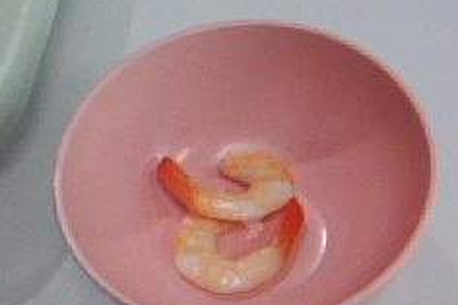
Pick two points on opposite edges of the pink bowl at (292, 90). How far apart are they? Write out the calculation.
Real span: about 13.2 cm
Edges: (55, 181), (433, 181)
Span in the image = 433 - 55 = 378 px
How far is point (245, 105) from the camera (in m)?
0.39
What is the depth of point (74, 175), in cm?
34.0
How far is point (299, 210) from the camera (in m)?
0.38
